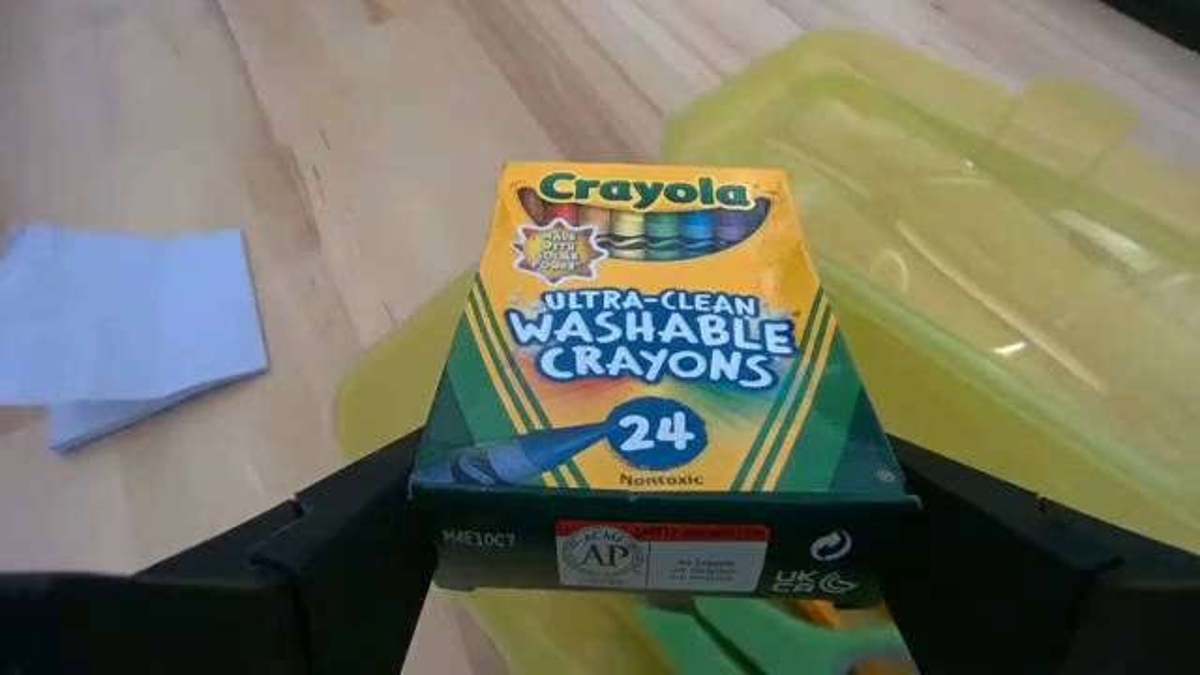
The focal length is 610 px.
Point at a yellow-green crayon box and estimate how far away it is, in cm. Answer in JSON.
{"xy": [657, 456], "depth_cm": 8.0}
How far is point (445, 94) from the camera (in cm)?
30.0
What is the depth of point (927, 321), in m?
0.188
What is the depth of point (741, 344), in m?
0.093
